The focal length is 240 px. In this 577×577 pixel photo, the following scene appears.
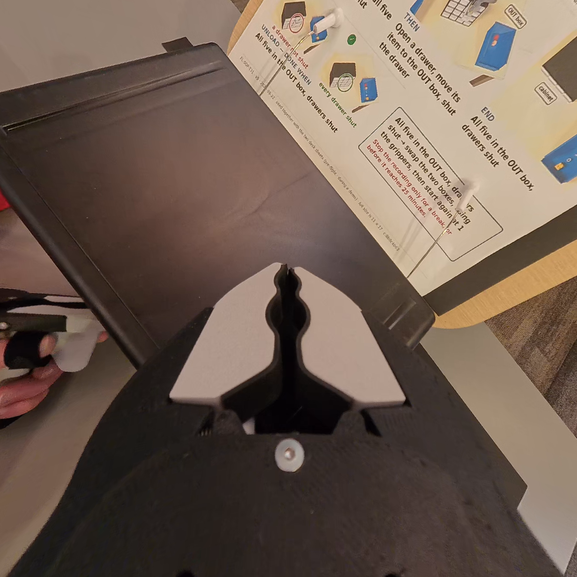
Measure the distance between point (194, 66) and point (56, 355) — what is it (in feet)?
0.872

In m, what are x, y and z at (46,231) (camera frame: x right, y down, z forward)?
(-0.119, -0.028, 0.119)

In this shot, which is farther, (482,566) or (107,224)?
(107,224)

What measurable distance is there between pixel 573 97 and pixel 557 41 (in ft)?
0.119

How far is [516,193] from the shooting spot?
7.08 inches

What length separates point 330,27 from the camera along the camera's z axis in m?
0.193

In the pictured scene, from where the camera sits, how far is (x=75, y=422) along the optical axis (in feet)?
0.893

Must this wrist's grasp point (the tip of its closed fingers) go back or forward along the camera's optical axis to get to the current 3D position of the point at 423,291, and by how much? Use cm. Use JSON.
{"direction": "forward", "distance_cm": 7.3}

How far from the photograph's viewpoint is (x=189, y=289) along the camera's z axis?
13.0 centimetres

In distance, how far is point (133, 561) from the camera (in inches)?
1.46

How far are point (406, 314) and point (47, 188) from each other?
0.707 feet

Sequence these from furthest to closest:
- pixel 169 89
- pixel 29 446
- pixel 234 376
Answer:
1. pixel 29 446
2. pixel 169 89
3. pixel 234 376

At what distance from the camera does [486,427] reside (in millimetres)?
402

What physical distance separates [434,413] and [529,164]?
21.3cm

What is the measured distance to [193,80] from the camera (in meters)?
0.161

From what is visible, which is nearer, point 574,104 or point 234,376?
point 234,376

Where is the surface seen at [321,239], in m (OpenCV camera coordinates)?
(0.022, -0.032, 0.158)

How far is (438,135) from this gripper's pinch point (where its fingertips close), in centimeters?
16.4

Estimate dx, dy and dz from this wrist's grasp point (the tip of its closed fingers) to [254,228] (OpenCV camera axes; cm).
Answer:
(-2.1, -2.6, 0.4)

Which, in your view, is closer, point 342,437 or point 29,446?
point 342,437

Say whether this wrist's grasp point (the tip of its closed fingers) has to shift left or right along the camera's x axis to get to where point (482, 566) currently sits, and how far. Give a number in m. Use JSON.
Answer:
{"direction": "right", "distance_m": 0.029}

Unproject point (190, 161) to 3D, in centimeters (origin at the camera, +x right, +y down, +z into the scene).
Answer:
(-5.9, -7.7, 14.7)

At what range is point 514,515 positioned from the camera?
0.045 metres

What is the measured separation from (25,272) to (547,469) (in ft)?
2.736

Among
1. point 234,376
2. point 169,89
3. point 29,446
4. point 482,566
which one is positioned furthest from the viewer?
point 29,446

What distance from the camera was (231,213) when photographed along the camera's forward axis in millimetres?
146

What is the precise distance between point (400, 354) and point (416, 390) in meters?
0.013
